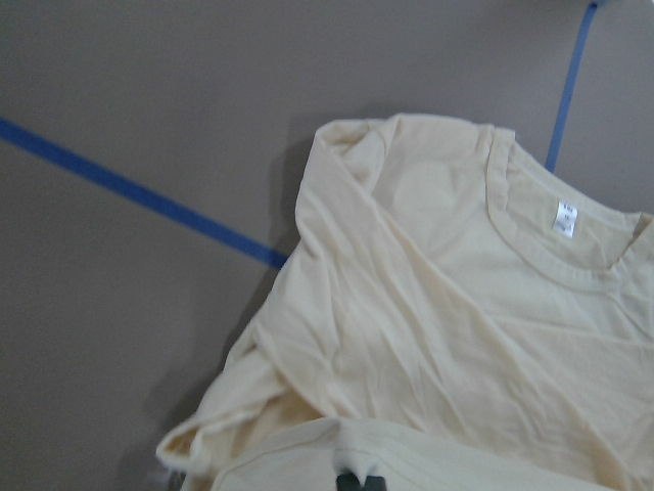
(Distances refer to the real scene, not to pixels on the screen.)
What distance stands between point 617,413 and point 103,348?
14.32 inches

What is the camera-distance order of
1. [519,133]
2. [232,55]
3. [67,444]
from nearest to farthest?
[67,444]
[232,55]
[519,133]

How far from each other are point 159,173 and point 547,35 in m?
0.367

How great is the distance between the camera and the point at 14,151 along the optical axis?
0.854ft

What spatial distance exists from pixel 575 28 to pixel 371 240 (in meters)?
0.326

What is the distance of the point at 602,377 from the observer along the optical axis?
14.34 inches

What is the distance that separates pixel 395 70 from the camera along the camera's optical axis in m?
0.365

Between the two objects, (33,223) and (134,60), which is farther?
(134,60)

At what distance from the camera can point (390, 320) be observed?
29.7 centimetres

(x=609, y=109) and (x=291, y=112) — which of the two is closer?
(x=291, y=112)

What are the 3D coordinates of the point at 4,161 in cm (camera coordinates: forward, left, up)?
(25.8, 17.6, 4.8)

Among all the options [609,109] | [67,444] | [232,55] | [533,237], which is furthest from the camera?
[609,109]

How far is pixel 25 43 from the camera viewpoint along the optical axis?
27.0 cm

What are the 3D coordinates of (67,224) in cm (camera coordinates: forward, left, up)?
(26.4, 14.4, 1.3)

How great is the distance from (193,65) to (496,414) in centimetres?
30.3

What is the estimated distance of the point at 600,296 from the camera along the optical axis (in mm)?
383

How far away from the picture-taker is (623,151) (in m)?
0.444

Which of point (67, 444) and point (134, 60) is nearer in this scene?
point (67, 444)

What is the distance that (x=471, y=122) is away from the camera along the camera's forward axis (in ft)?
1.253

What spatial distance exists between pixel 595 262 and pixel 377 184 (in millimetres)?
204

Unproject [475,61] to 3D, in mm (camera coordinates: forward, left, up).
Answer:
(396, -124, 155)

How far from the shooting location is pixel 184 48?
0.307 metres

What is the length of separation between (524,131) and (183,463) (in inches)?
14.04
